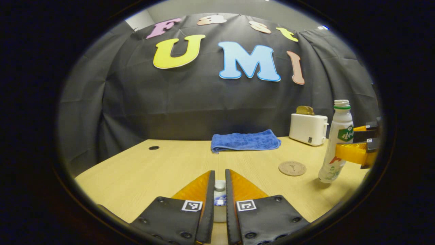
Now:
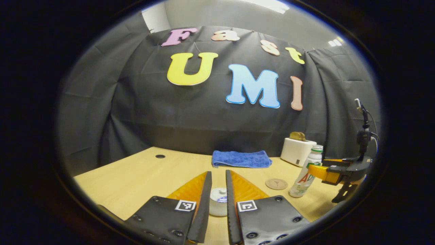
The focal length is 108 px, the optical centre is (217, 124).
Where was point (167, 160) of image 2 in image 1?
[162, 150]
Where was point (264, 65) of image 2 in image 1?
[257, 41]
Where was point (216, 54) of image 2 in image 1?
[204, 35]
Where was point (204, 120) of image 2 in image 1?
[197, 101]
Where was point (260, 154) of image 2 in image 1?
[266, 134]
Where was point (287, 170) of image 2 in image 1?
[301, 151]
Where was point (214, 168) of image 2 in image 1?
[215, 155]
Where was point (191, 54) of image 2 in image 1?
[177, 39]
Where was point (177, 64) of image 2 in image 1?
[163, 50]
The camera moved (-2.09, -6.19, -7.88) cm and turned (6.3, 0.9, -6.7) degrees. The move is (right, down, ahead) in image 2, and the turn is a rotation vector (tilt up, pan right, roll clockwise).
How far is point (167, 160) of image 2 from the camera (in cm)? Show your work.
Match in image 1: (162, 150)
Lens distortion: too large to triangulate
Estimated depth ≈ 50.8 cm
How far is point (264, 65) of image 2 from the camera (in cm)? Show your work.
Match in image 1: (257, 41)
Lens distortion: too large to triangulate
Estimated depth ≈ 64.5 cm
